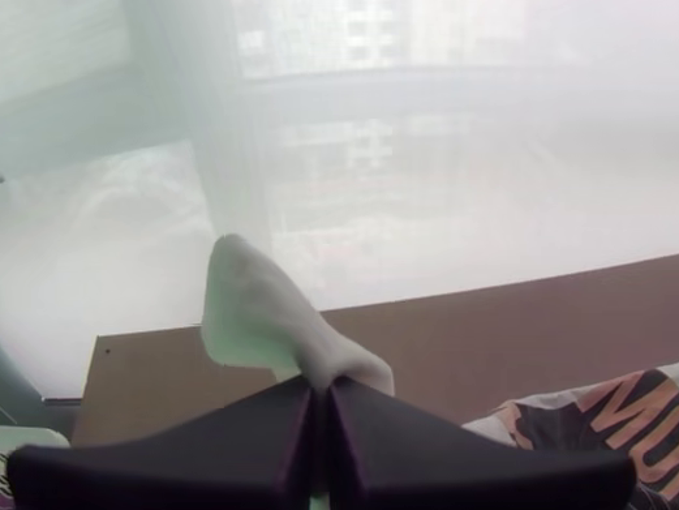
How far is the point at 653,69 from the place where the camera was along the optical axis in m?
0.541

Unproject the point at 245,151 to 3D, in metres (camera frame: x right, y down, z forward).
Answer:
(-0.122, -0.136, 0.571)

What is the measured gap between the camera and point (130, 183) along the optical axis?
570 mm

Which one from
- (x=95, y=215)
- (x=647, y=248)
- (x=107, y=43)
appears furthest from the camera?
(x=647, y=248)

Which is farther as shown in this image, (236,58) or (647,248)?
(647,248)

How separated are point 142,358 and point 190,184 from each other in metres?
0.242

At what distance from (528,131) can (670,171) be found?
34.5 cm

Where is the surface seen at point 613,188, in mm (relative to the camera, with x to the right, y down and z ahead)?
(476, -118, 672)

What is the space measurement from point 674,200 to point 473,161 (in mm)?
472

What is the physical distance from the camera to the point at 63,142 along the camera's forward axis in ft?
1.672

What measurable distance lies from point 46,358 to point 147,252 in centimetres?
41.3

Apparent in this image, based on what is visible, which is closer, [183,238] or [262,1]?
[262,1]

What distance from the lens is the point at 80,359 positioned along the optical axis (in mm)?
789

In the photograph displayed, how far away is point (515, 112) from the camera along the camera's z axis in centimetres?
57.7

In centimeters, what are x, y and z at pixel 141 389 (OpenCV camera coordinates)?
(-22.5, 15.3, 46.2)

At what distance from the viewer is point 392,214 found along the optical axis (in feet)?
2.177

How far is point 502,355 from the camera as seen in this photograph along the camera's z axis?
18.79 inches

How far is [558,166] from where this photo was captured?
0.640 meters

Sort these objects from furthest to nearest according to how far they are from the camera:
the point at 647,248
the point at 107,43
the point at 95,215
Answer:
the point at 647,248, the point at 95,215, the point at 107,43

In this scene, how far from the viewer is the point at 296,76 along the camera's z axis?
1.688ft

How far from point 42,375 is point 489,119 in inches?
39.82

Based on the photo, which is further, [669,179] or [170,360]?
[669,179]

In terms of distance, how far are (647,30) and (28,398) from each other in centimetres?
146.9
